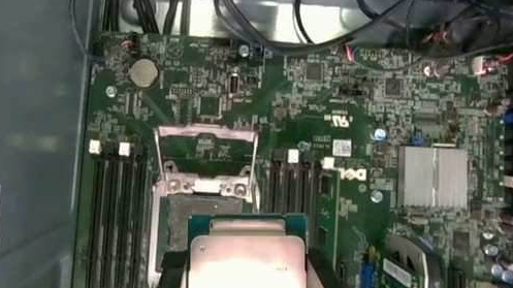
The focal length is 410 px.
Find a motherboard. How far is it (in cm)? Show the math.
Location: (202, 125)
Edges: (81, 167), (504, 198)
Apparent size = sqrt((504 - 81)^2 + (198 - 167)^2) = 424 px
True size: about 30.2 cm
Distance from the camera = focal length * true size / apparent size = 410 * 30.2 / 424 = 29.2 cm
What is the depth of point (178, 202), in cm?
28.6
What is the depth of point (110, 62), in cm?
30.0
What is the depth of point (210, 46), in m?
0.300
